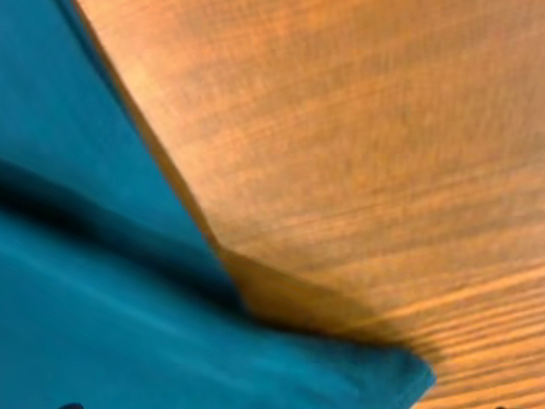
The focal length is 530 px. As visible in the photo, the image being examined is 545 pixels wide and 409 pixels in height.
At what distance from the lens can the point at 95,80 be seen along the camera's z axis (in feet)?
0.705

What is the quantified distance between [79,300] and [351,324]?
12.5 cm

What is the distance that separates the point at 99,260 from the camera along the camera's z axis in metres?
0.234

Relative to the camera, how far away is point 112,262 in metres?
0.234

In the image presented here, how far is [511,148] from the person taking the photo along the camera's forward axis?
0.195m

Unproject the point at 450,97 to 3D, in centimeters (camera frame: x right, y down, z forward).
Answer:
(6.5, -3.9, 19.3)

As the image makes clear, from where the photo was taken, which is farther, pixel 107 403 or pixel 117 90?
pixel 107 403

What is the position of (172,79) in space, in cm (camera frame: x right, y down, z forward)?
(-3.8, -4.8, 21.0)

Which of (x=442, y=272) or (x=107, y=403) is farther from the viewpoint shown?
(x=107, y=403)

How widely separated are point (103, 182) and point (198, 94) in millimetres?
57

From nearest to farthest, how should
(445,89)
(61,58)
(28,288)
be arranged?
1. (445,89)
2. (61,58)
3. (28,288)

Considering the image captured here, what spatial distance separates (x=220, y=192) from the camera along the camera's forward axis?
22.1 centimetres

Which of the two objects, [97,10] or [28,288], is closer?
[97,10]

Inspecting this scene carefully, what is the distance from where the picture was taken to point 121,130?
0.219 metres

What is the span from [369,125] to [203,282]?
98mm

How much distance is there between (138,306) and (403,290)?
0.115 metres

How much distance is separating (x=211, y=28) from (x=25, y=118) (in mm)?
87

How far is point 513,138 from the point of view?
0.194 m

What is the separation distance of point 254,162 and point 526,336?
0.136 meters

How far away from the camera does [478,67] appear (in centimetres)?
18.9

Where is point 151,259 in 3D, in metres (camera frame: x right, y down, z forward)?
(-0.053, 0.024, 0.235)

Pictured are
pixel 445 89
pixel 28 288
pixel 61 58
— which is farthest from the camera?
pixel 28 288

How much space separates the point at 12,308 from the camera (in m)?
0.257
